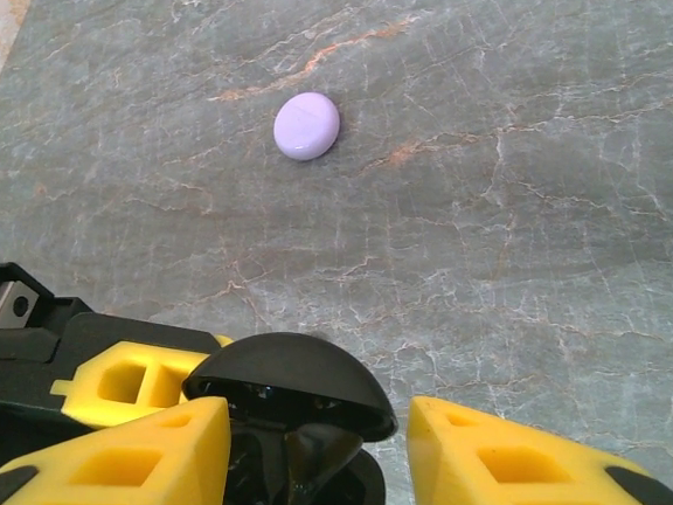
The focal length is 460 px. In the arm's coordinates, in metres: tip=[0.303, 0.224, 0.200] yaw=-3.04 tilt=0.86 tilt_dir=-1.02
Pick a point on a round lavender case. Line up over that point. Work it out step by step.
Round lavender case: pixel (307, 123)
Where the gripper would land: (330, 415)
Gap right in the image: about -0.086 m
Gap up in the image: about 0.181 m
Image right, in the arm's axes = (cos(yaw), sin(yaw)) = (cos(-3.04), sin(-3.04)) = (-0.995, -0.101)
Image up, in the arm's axes = (-sin(yaw), cos(yaw)) = (0.101, -0.995)
Move = gap right * image right + gap up * image up = -0.086 * (-0.995, -0.101) + 0.181 * (0.101, -0.995) = (0.104, -0.171) m
Target = tip + move = (0.303, 0.224) + (0.104, -0.171) = (0.407, 0.053) m
Distance to move = sqrt(0.104^2 + (-0.171)^2) = 0.200 m
Lined up to begin with (within 0.02 m)? 0.200 >= 0.02, so no
